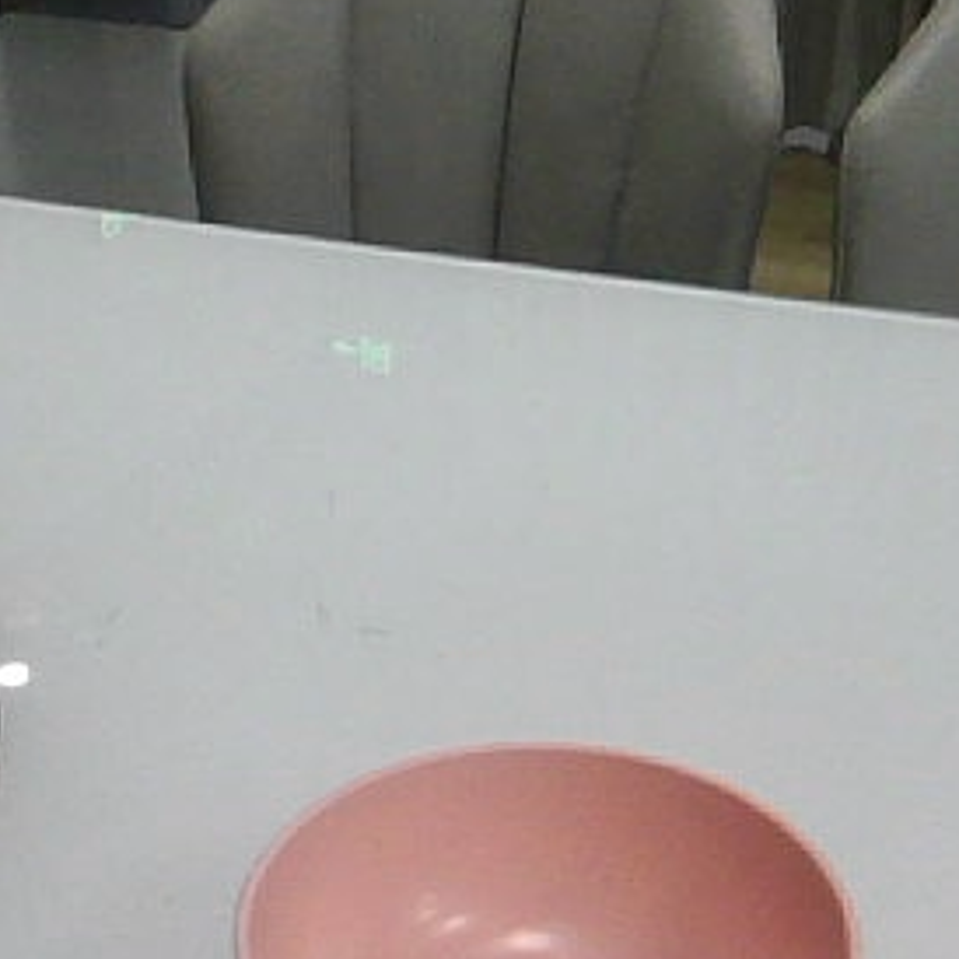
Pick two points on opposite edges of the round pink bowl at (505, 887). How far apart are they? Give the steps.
Actual size ≈ 13.3 cm
Edges: (239, 938), (855, 938)
Size in pixels = 855 − 239 = 616 px
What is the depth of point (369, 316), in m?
0.86
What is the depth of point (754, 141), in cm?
121.5
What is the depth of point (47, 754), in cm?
52.3
